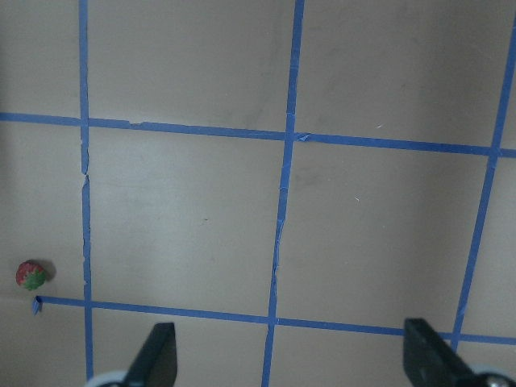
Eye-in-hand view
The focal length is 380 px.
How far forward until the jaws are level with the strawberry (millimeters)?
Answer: The forward distance from the fingertips along the gripper's pointing direction to the strawberry is 298 mm.
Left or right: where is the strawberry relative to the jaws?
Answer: Relative to the gripper, the strawberry is on the left.
